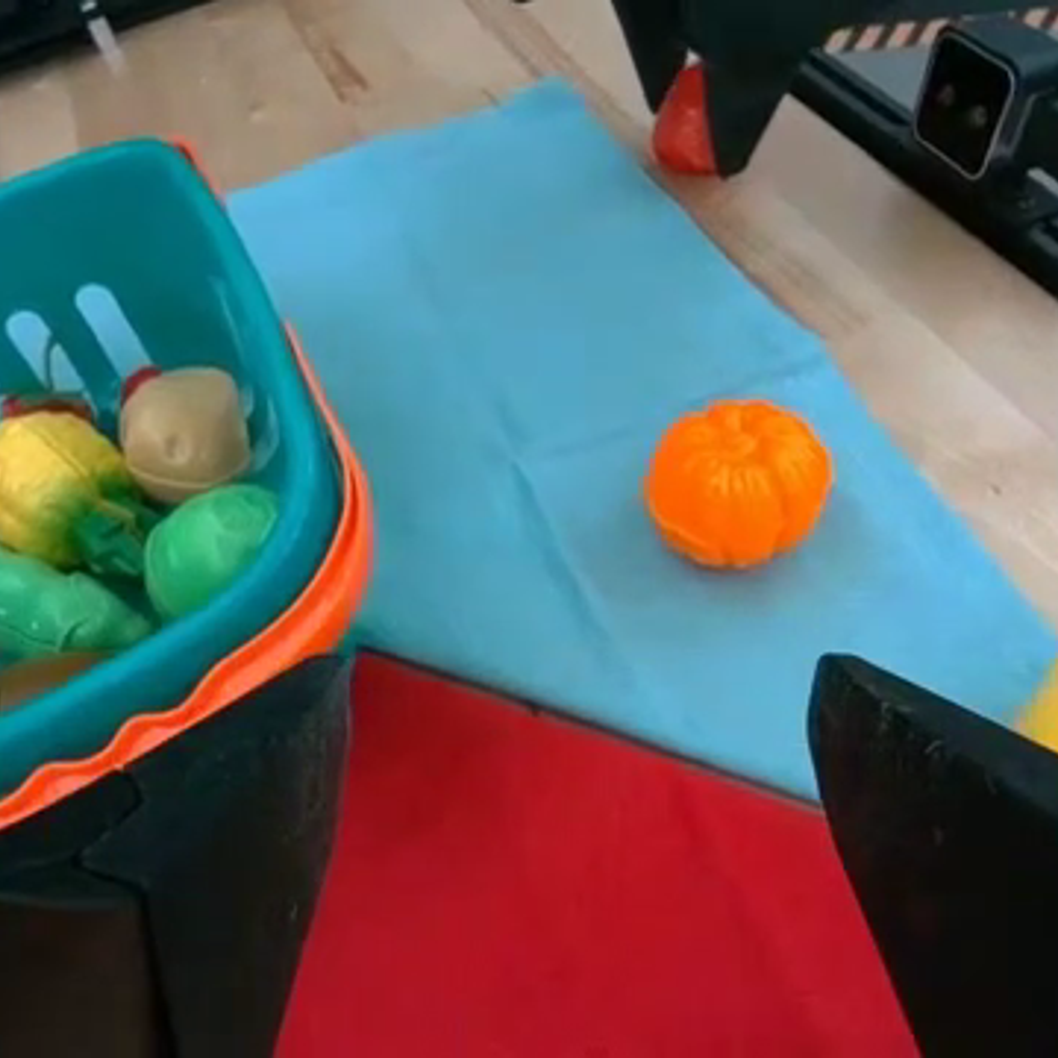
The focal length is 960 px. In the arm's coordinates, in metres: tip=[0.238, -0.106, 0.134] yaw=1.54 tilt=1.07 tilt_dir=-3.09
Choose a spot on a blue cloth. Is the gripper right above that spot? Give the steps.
Blue cloth: pixel (512, 298)
Going straight down, the gripper lands at: (644, 1025)
Error right in the image ≈ -0.026 m
Error up in the image ≈ 0.267 m
Image right, in the arm's axes = (cos(yaw), sin(yaw)) = (cos(1.54), sin(1.54)) = (0.031, 1.000)
Image up, in the arm's axes = (-sin(yaw), cos(yaw)) = (-1.000, 0.031)
Move = error right × image right + error up × image up = -0.026 × (0.031, 1.000) + 0.267 × (-1.000, 0.031) = (-0.268, -0.018) m
Goal = tip + move = (0.238, -0.106) + (-0.268, -0.018) = (-0.030, -0.124) m
Distance to move = √((-0.268)² + (-0.018)²) = 0.269 m
Lined up (within 0.02 m)? 0.269 ≥ 0.02, so no
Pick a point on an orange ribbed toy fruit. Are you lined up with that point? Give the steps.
Orange ribbed toy fruit: pixel (742, 456)
Going straight down, the gripper lands at: (644, 1025)
Error right in the image ≈ 0.042 m
Error up in the image ≈ 0.136 m
Image right, in the arm's axes = (cos(yaw), sin(yaw)) = (cos(1.54), sin(1.54)) = (0.031, 1.000)
Image up, in the arm's axes = (-sin(yaw), cos(yaw)) = (-1.000, 0.031)
Move = error right × image right + error up × image up = 0.042 × (0.031, 1.000) + 0.136 × (-1.000, 0.031) = (-0.135, 0.046) m
Goal = tip + move = (0.238, -0.106) + (-0.135, 0.046) = (0.103, -0.060) m
Distance to move = √((-0.135)² + 0.046²) = 0.143 m
Lined up (within 0.02 m)? 0.143 ≥ 0.02, so no
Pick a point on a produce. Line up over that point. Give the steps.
Produce: pixel (57, 504)
Going straight down, the gripper lands at: (644, 1025)
Error right in the image ≈ -0.169 m
Error up in the image ≈ 0.149 m
Image right, in the arm's axes = (cos(yaw), sin(yaw)) = (cos(1.54), sin(1.54)) = (0.031, 1.000)
Image up, in the arm's axes = (-sin(yaw), cos(yaw)) = (-1.000, 0.031)
Move = error right × image right + error up × image up = -0.169 × (0.031, 1.000) + 0.149 × (-1.000, 0.031) = (-0.154, -0.164) m
Goal = tip + move = (0.238, -0.106) + (-0.154, -0.164) = (0.084, -0.270) m
Distance to move = √((-0.154)² + (-0.164)²) = 0.225 m
Already lined up (within 0.02 m)? 0.225 ≥ 0.02, so no
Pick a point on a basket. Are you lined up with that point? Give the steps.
Basket: pixel (63, 280)
Going straight down, the gripper lands at: (644, 1025)
Error right in the image ≈ -0.184 m
Error up in the image ≈ 0.240 m
Image right, in the arm's axes = (cos(yaw), sin(yaw)) = (cos(1.54), sin(1.54)) = (0.031, 1.000)
Image up, in the arm's axes = (-sin(yaw), cos(yaw)) = (-1.000, 0.031)
Move = error right × image right + error up × image up = -0.184 × (0.031, 1.000) + 0.240 × (-1.000, 0.031) = (-0.246, -0.177) m
Goal = tip + move = (0.238, -0.106) + (-0.246, -0.177) = (-0.008, -0.283) m
Distance to move = √((-0.246)² + (-0.177)²) = 0.303 m
Lined up (within 0.02 m)? 0.303 ≥ 0.02, so no
